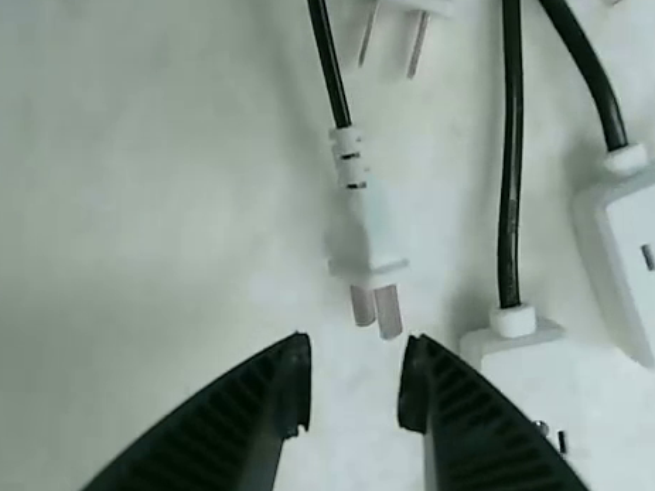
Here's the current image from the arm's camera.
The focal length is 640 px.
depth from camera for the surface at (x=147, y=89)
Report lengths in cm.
Roughly 16.7 centimeters.

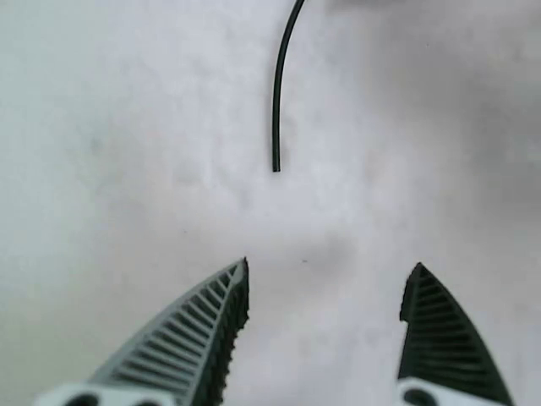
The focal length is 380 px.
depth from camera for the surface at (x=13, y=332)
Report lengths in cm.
Roughly 17.4 centimeters.

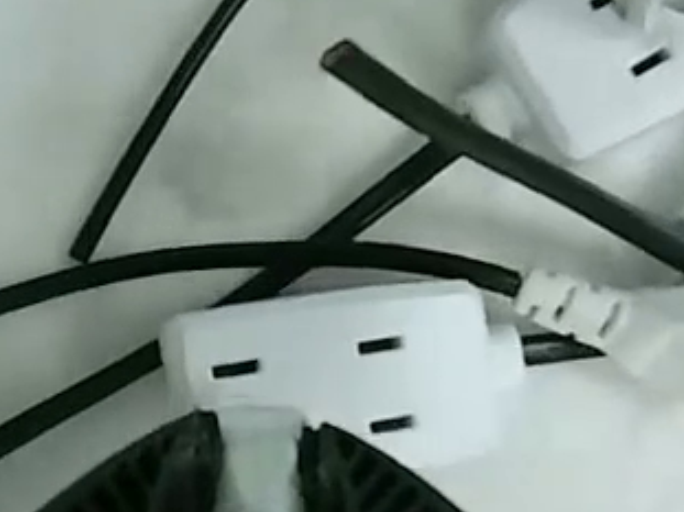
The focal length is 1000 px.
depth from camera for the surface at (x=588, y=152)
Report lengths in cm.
Roughly 15.4 centimeters.

